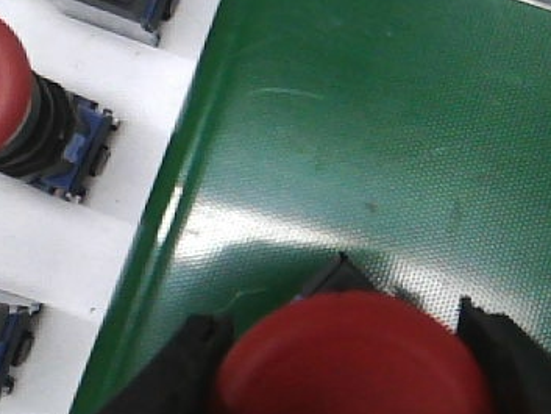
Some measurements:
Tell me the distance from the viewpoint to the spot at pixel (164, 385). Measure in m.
0.099 m
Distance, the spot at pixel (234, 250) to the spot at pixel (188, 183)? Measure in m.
0.019 m
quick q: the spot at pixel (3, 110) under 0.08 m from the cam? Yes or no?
no
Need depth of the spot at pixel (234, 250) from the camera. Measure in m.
0.173 m
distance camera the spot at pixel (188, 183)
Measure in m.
0.176 m
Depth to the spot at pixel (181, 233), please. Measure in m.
0.175 m
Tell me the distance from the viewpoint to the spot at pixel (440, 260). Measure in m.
0.170 m
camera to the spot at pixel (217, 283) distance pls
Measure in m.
0.173 m
